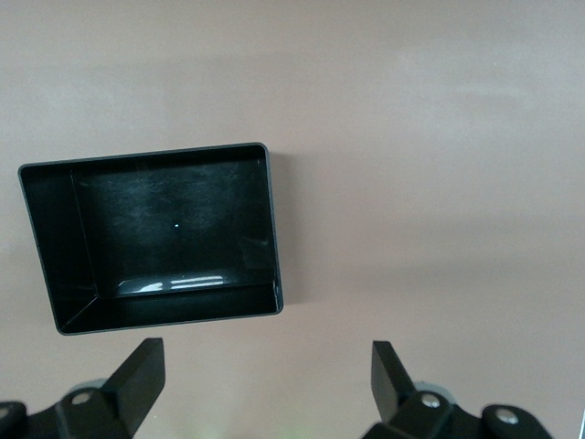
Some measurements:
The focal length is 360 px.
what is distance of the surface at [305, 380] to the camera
About 62.9 centimetres
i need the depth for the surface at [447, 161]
About 56.6 centimetres
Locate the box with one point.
[147, 155]
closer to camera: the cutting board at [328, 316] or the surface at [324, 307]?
I can't spot any cutting board.
